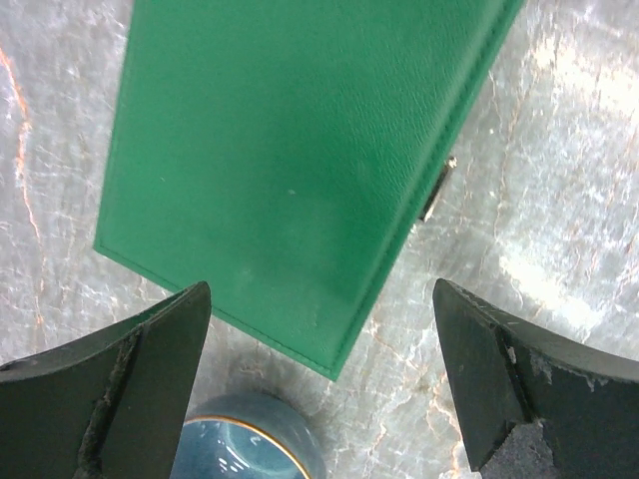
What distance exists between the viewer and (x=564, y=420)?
69mm

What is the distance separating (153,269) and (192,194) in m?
0.056

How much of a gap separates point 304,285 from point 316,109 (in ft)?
0.287

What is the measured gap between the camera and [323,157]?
183 millimetres

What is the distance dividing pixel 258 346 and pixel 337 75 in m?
0.241

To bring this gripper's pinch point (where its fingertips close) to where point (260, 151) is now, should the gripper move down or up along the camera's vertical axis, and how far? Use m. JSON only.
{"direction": "up", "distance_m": 0.062}

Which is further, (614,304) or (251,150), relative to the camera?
(614,304)

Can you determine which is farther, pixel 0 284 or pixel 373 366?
pixel 0 284

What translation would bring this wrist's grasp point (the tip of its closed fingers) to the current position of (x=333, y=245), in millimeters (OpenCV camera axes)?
(6, -16, 44)

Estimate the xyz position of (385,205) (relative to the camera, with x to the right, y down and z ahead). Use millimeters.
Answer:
(28, -17, 181)

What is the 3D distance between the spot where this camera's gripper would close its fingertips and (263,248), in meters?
0.065

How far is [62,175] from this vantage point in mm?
342

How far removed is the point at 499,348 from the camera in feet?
0.307

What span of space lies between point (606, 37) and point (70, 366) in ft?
0.931

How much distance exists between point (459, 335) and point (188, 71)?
17.2cm

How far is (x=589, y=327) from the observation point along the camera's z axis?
25.9cm

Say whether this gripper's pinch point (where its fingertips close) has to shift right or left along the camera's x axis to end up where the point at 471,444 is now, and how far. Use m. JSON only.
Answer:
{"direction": "right", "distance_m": 0.044}

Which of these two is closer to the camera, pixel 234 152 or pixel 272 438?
pixel 234 152

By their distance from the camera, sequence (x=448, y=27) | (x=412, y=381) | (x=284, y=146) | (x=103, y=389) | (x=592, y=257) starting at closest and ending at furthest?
(x=103, y=389), (x=448, y=27), (x=284, y=146), (x=592, y=257), (x=412, y=381)

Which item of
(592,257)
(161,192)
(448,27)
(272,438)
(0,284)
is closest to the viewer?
(448,27)

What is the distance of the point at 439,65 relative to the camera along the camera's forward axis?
160mm

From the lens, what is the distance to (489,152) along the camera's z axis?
9.72 inches

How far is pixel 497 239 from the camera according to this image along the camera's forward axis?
0.260 metres

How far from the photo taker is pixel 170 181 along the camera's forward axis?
20.9 cm

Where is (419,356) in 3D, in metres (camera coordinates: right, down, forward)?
(0.072, 0.089, 0.298)

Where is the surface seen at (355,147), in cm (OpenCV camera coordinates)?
(1.4, -4.2, 17.8)

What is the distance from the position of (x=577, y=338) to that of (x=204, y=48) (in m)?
0.289
